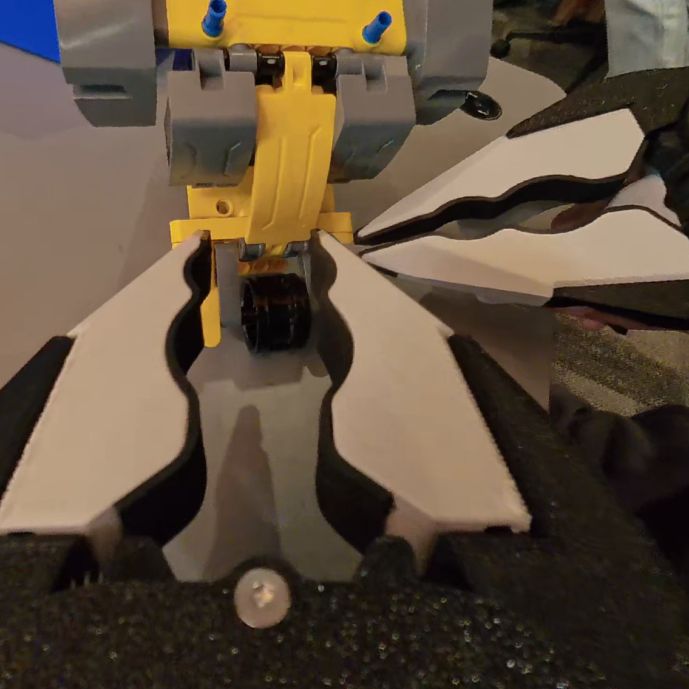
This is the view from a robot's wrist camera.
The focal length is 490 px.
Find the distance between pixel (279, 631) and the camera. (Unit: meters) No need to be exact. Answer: 0.05 m.
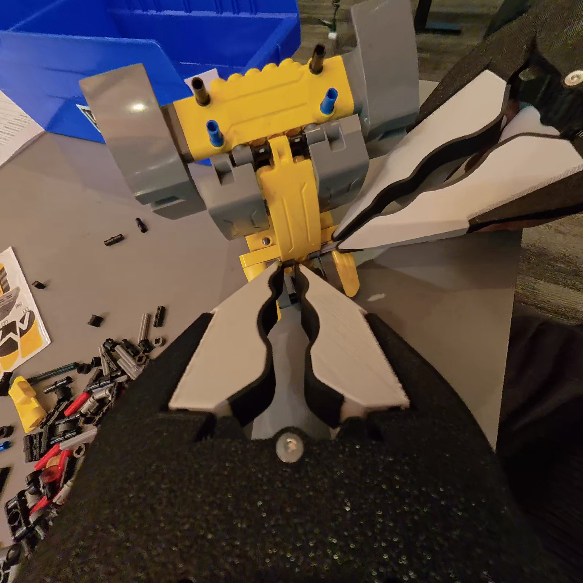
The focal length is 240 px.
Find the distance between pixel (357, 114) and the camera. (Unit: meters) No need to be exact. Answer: 0.11 m.
